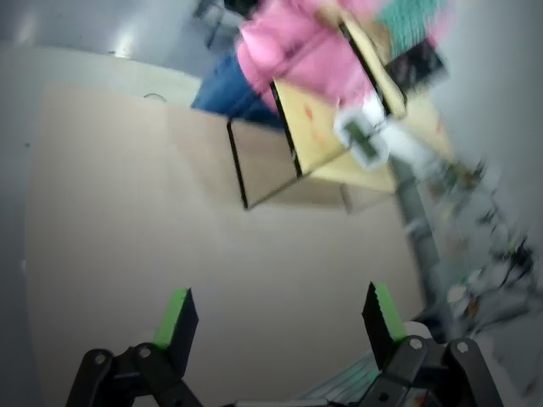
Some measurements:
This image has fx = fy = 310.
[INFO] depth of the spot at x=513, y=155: 321.4 cm
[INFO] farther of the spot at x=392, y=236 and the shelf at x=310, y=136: the spot at x=392, y=236
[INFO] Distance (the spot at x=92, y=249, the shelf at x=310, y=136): 42.5 cm
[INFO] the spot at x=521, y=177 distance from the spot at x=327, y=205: 391.2 cm
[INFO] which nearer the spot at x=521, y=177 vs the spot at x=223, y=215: the spot at x=223, y=215
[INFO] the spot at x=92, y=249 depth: 37.6 cm
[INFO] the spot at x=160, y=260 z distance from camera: 44.9 cm
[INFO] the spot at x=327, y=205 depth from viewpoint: 82.1 cm
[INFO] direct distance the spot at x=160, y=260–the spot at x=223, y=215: 16.3 cm
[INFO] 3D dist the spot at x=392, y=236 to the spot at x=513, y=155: 362.4 cm
